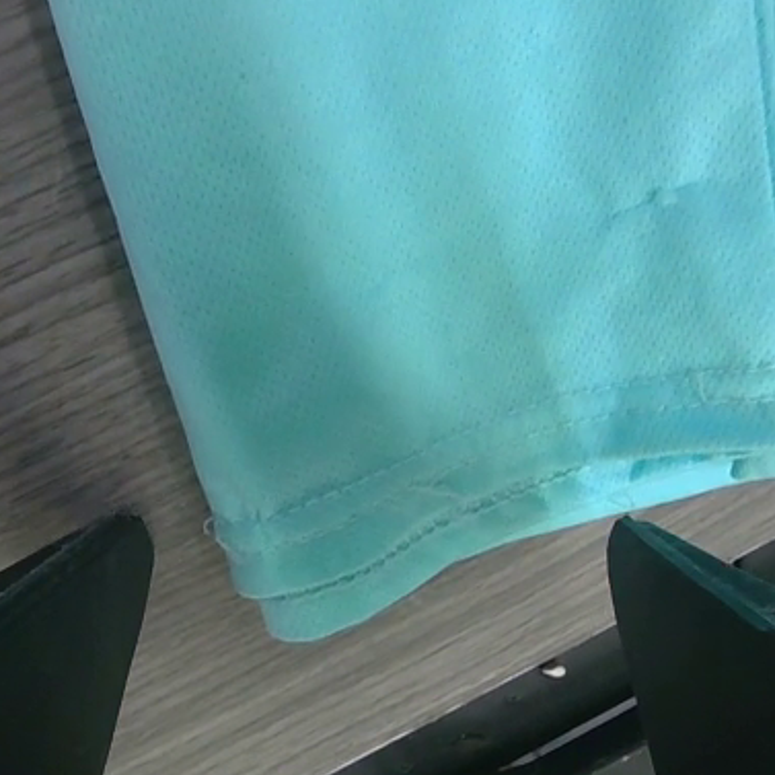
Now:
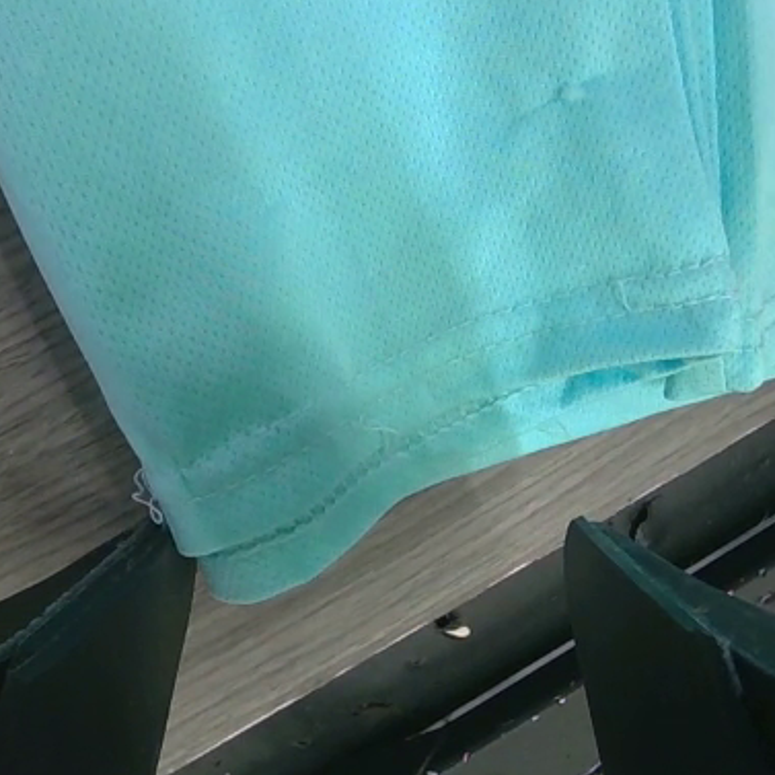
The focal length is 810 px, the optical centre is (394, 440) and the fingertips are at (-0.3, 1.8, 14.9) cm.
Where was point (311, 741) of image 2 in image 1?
[412, 766]
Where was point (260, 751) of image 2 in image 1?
out of view
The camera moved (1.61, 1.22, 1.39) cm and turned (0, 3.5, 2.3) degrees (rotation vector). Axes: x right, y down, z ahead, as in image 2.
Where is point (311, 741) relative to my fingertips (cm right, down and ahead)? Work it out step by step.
Same point in image 1: (412, 766)
Lens distortion: small
With the camera's turn undone = (412, 766) rotated by (0, -3.5, -2.3) degrees = (376, 766)
Shift in x = 376 − 311 = 65 px
Pixels from centre = 376 − 394 = -18 px
Depth = (focal length × move right − pixels from centre × move ahead) ÷ shift = (810 × 1.61 − (-18) × 1.39) ÷ 65 = (1304.1 − (-25.02)) ÷ 65 = 1329.12 ÷ 65 = 20.4 cm
Right of the camera = (x − centre x) × depth ÷ focal length = (311 − 394) × 20.4 ÷ 810 = -2.1 cm
Down from the camera = (y − centre y) × depth ÷ focal length = (741 − 440) × 20.4 ÷ 810 = 7.6 cm
From the fingertips = (right, down, depth) − fingertips = (-2.1, 7.6, 20.4) − (-0.3, 1.8, 14.9) = (-1.8, 5.8, 5.5) cm
Between the fingers? no
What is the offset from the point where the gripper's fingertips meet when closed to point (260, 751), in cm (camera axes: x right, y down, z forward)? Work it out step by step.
Same point in image 1: out of view, so can't triangulate
Depth ≈ 19.6 cm
Right of the camera = (x − centre x) × depth ÷ focal length = (260 − 394) × 19.6 ÷ 810 = -3.2 cm
Down from the camera = (y − centre y) × depth ÷ focal length = (751 − 440) × 19.6 ÷ 810 = 7.5 cm
From the fingertips = (right, down, depth) − fingertips = (-3.2, 7.5, 19.6) − (-0.3, 1.8, 14.9) = (-2.9, 5.7, 4.7) cm
Between the fingers? no
